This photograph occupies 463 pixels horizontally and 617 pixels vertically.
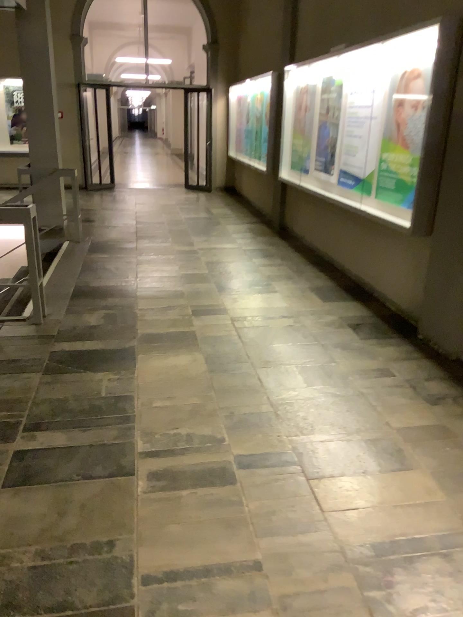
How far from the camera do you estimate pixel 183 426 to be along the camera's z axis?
106 inches

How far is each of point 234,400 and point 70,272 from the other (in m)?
2.65

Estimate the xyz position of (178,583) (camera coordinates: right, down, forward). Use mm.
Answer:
(-178, 963, 1743)

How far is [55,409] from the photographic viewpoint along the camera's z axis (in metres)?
2.79

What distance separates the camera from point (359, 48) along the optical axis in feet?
15.3

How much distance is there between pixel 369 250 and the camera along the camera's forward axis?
15.6 feet

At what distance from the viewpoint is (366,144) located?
4719mm

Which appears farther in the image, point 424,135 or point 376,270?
point 376,270

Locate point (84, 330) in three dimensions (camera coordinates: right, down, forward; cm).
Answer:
(-110, 21, 383)

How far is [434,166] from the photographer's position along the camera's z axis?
145 inches

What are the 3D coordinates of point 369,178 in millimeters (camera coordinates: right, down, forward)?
(1254, -1118, 4621)

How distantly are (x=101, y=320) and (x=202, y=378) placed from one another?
1214 millimetres

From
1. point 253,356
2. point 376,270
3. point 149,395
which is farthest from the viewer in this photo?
point 376,270

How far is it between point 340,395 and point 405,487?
812 millimetres

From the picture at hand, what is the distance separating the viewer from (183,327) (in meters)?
3.92

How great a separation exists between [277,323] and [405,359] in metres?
1.01

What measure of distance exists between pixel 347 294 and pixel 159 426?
2.65m

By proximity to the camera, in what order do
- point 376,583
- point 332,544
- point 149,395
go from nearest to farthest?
point 376,583 → point 332,544 → point 149,395

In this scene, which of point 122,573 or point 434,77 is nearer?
point 122,573

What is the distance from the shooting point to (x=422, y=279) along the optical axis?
3.91 metres

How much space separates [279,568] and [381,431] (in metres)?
1.10

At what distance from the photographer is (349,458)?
8.12 ft
